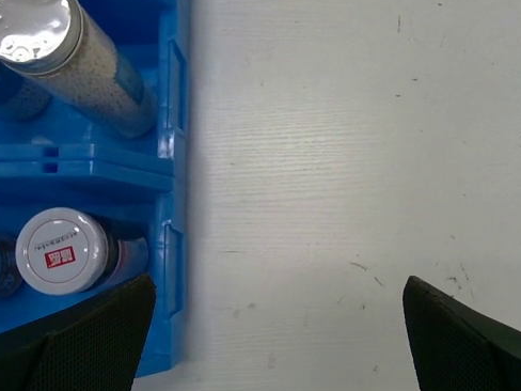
left or right from the jaws to the blue bin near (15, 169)	left
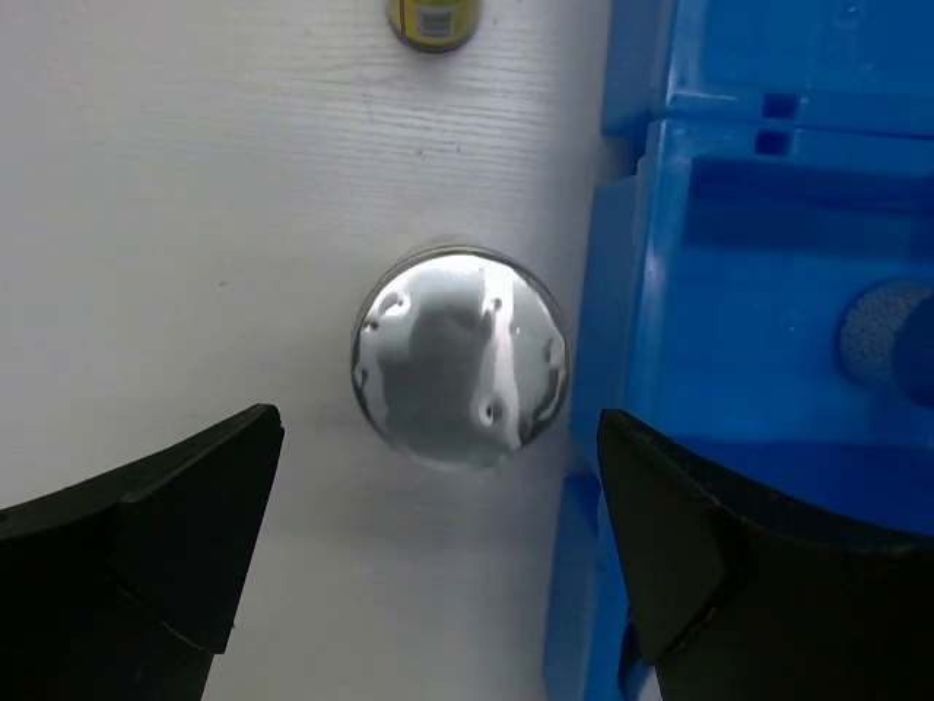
left or right from the jaws to the blue bin near (819, 64)	right
